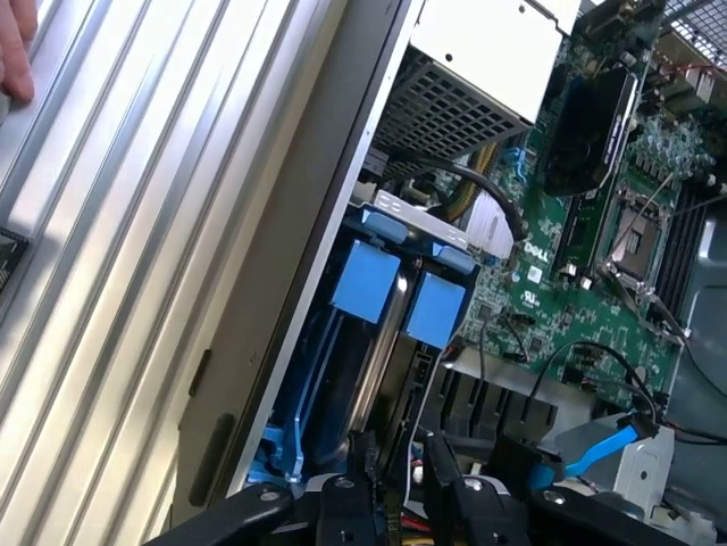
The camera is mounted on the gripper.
Pixel (707, 223) nearer to the lens than the disk @ (379, 358)? Reply YES or NO.
Answer:
NO
Tell me the distance between the camera and pixel (418, 16). Use a full sentence.
Answer:
The camera is separated from pixel (418, 16) by 6.3 inches.
Can you tell how far pixel (534, 25) is from the camera? Use a full sentence.
Answer:
From the lens, pixel (534, 25) is about 7.1 inches away.
Do you think pixel (481, 154) or pixel (334, 185) is closer to the camera? Use a full sentence.
Answer:
Of pixel (481, 154) and pixel (334, 185), the shallower in depth is pixel (334, 185).
Who's closer to the camera, pixel (407, 257) or pixel (462, 439)? Use a full sentence.
Answer:
Of the two, pixel (407, 257) and pixel (462, 439), the one nearest the camera is pixel (407, 257).
